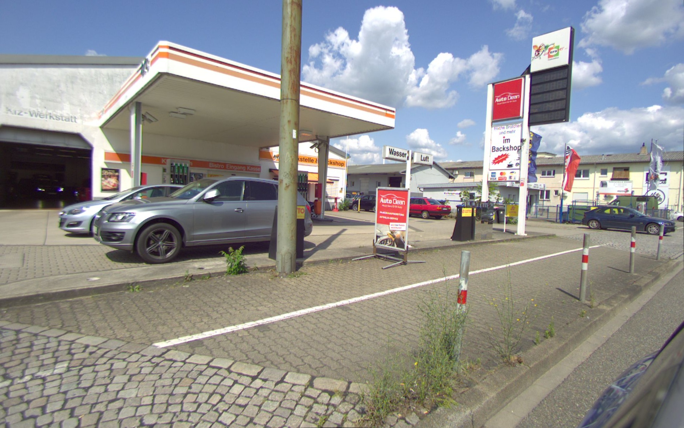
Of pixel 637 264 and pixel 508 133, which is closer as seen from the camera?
pixel 637 264

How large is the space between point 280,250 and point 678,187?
5696 cm

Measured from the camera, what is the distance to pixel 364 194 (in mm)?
61947

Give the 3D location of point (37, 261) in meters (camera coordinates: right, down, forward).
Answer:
(-5.23, 0.87, 6.18)

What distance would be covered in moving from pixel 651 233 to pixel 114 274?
78.1 feet

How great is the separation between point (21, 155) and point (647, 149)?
73.6 m

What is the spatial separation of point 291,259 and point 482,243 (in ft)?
24.1

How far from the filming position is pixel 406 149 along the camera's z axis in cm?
883

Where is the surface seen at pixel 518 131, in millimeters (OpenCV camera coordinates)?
(7165, -2967, 13967)

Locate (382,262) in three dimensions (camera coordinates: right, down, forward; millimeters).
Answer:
(920, 1026, 7225)

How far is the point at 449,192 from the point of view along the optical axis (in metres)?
35.5

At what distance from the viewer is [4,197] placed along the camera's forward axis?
2143 centimetres

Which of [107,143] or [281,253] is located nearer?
[281,253]

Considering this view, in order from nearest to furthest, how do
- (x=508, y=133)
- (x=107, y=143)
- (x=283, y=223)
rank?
(x=283, y=223) → (x=508, y=133) → (x=107, y=143)

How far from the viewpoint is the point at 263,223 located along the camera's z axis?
25.4ft

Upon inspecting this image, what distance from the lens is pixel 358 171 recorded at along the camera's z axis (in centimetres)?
5927

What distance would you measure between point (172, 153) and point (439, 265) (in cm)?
1830

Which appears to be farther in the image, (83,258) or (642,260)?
(642,260)

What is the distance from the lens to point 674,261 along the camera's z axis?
9.11m

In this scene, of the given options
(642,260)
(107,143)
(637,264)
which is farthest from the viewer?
(107,143)

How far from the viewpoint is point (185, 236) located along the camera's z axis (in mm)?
6767

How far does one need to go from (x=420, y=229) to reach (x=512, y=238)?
416cm

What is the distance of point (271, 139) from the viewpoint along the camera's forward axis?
20690mm
